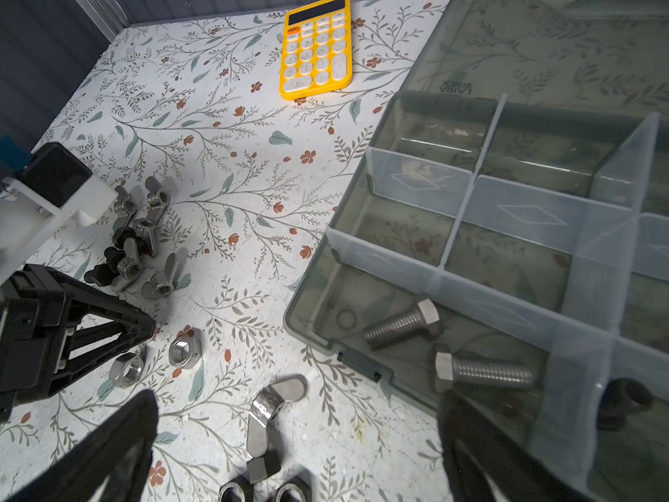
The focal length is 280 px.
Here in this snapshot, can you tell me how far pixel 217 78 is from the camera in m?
0.374

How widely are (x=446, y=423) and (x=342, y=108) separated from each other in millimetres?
287

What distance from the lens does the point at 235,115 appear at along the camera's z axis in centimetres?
33.7

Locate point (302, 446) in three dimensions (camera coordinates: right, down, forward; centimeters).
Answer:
(-2.4, 12.6, 19.6)

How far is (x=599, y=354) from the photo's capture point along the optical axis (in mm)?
145

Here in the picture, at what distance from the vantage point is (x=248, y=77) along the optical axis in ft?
1.180

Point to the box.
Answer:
(304, 313)

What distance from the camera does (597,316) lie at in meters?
0.158

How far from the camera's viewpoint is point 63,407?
0.235 m

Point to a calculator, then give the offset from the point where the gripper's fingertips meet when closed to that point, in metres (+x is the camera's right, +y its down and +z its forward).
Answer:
(317, 48), offset (-0.008, -0.274, 0.234)

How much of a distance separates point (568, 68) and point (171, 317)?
41.1cm

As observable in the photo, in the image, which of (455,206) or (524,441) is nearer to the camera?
(524,441)

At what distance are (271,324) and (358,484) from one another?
0.378 ft

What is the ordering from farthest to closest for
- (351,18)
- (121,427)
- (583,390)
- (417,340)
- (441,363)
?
(351,18) > (417,340) > (441,363) > (583,390) > (121,427)

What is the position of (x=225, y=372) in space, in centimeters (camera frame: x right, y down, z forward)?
(-9.0, 9.2, 22.3)

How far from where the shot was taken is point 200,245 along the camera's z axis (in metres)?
0.274

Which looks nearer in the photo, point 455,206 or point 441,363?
point 441,363

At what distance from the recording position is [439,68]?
0.298 m

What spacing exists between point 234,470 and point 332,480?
70mm
